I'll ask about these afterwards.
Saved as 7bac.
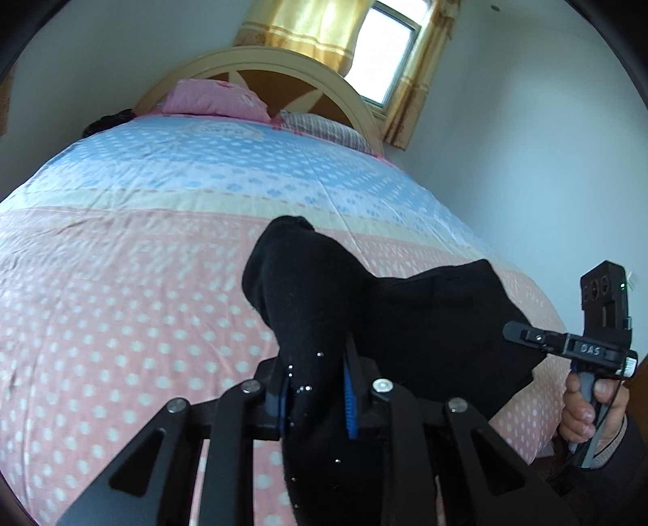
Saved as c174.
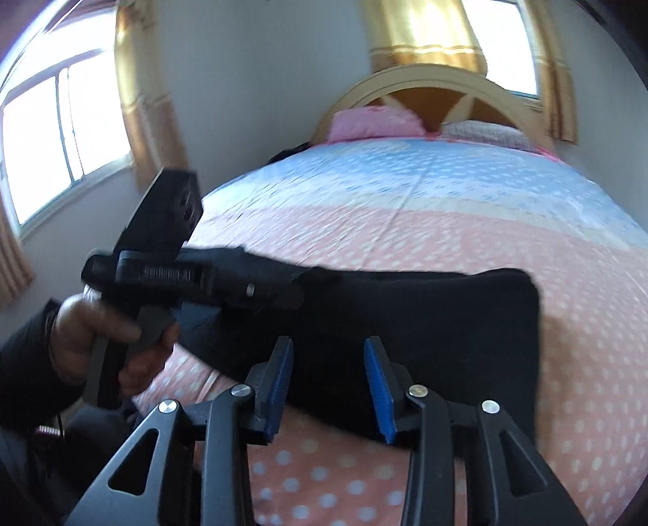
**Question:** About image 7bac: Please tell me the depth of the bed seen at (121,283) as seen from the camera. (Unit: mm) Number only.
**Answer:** 190

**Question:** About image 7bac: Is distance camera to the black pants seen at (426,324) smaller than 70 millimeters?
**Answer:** No

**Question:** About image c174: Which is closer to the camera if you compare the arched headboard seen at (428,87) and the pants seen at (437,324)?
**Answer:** pants

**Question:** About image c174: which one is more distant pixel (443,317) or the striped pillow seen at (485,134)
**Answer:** striped pillow seen at (485,134)

